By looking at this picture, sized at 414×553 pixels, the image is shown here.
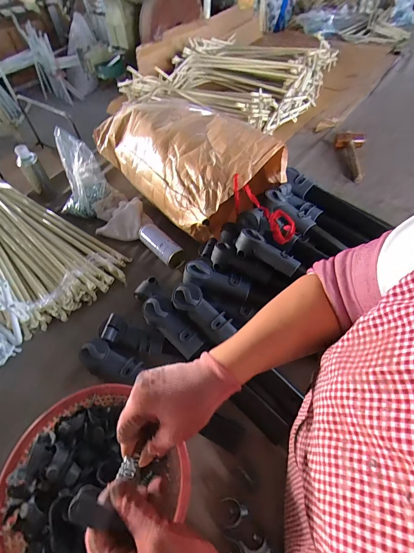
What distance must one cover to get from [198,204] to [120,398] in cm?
50.4

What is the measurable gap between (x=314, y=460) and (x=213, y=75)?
186.3 cm

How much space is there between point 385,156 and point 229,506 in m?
1.343

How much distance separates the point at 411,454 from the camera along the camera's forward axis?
0.185 metres

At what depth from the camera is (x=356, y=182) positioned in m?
1.039

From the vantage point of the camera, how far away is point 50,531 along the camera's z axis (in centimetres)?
43.7

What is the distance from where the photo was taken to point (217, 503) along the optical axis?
1.692 ft

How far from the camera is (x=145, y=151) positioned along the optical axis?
3.189 ft

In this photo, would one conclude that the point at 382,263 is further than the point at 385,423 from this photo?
Yes

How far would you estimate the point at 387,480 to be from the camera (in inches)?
7.93

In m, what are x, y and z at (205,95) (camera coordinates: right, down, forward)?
(-0.006, -0.910, 1.501)

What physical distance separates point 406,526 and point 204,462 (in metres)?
0.437

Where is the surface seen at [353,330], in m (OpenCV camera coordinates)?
(0.134, 0.049, 0.272)

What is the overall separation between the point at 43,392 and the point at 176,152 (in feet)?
2.350

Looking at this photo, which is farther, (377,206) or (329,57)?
(329,57)

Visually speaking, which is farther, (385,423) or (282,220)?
(282,220)

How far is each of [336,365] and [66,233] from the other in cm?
88.4

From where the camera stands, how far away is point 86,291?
0.791 meters

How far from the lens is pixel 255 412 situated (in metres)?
0.584

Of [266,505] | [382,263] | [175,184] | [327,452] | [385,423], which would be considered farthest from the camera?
[175,184]

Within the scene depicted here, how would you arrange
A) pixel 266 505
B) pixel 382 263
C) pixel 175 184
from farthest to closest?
pixel 175 184
pixel 266 505
pixel 382 263

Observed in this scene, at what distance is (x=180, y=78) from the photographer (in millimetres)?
1545

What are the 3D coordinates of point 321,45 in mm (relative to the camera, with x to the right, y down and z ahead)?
(570, -1144, 1477)
